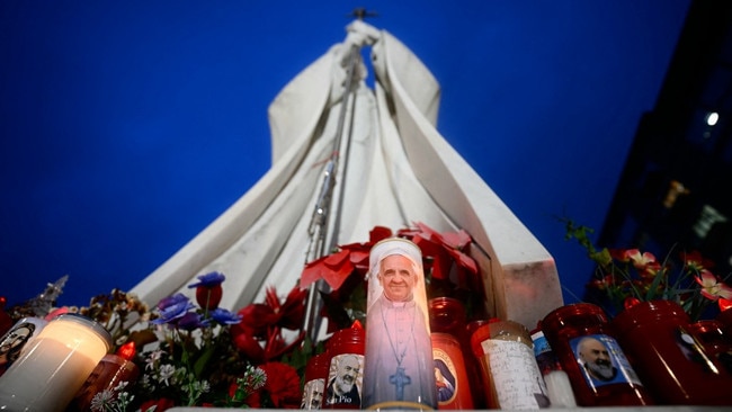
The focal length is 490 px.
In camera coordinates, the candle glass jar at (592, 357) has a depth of 49 cm.
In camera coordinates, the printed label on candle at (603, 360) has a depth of 48 cm.
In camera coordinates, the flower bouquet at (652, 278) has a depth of 73 cm.
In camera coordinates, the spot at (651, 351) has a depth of 50 cm.
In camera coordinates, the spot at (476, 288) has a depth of 74 cm.
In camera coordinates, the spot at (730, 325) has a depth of 54 cm.
